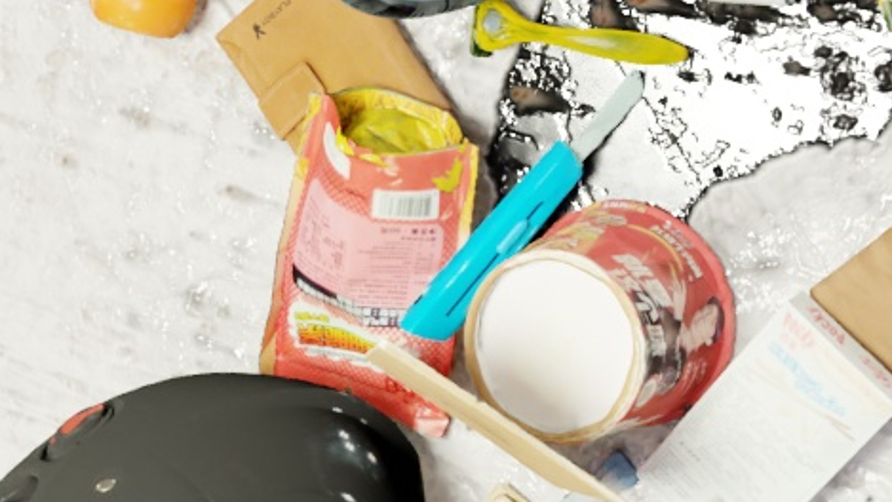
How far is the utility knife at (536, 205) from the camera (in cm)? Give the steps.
Edge pixels: (636, 71), (419, 338)
True span across the view ≈ 20.0 cm
Span in pixels = √((636 - 419)² + (338 - 71)²) = 344 px
Focal length ≈ 1750 px
Distance = focal length × true span / span in pixels = 1750 × 20.0 / 344 = 101.7 cm
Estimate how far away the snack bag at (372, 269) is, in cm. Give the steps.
Edge pixels: (405, 93), (354, 396)
True span across the view ≈ 18.6 cm
Span in pixels = √((405 - 354)² + (396 - 93)²) = 307 px
Distance = focal length × true span / span in pixels = 1750 × 18.6 / 307 = 106.0 cm
